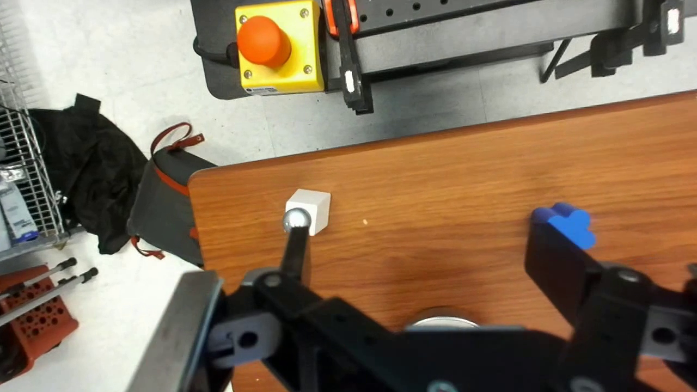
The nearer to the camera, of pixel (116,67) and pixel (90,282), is pixel (116,67).
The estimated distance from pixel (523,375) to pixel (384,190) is 12.5 inches.
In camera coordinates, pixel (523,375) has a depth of 3.3 inches.
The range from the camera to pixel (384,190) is 15.7 inches.
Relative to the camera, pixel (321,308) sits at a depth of 3.7 inches.
